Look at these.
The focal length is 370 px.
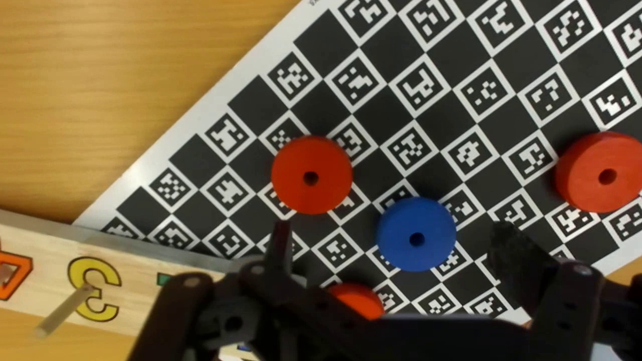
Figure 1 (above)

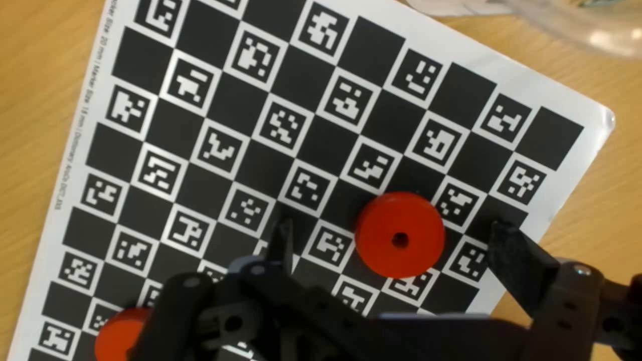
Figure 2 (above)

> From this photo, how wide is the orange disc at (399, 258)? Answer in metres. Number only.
0.037
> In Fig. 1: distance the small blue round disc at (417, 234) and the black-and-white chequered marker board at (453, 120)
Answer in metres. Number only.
0.057
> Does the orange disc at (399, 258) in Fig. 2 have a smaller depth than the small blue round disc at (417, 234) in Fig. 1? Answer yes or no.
Yes.
